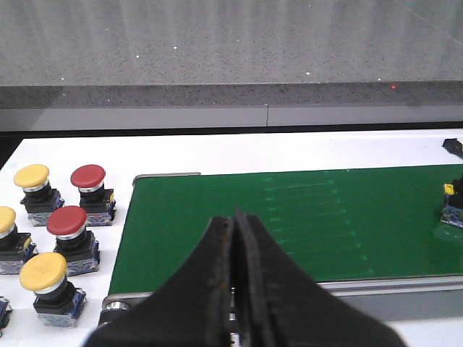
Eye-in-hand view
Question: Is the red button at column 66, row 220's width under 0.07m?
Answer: Yes.

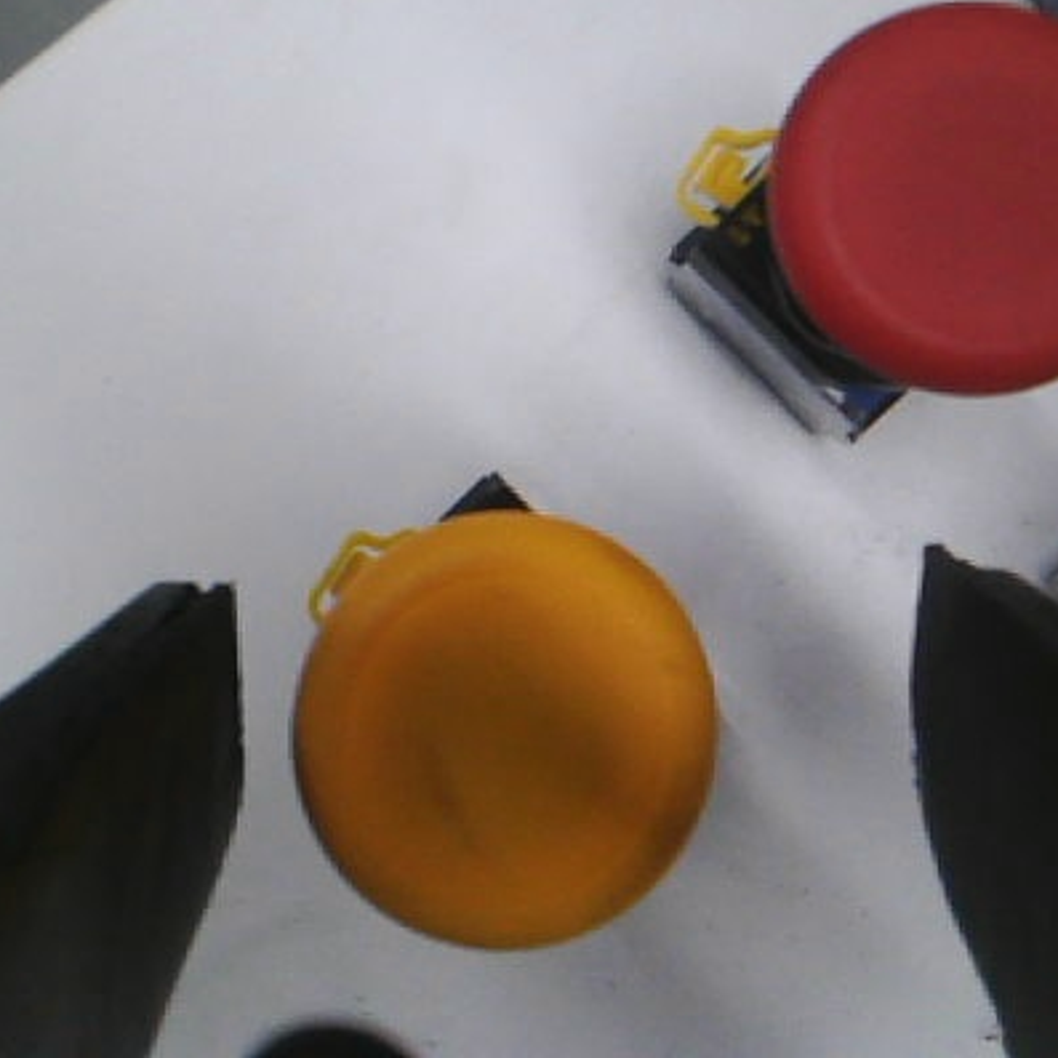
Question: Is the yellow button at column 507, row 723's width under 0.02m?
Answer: No.

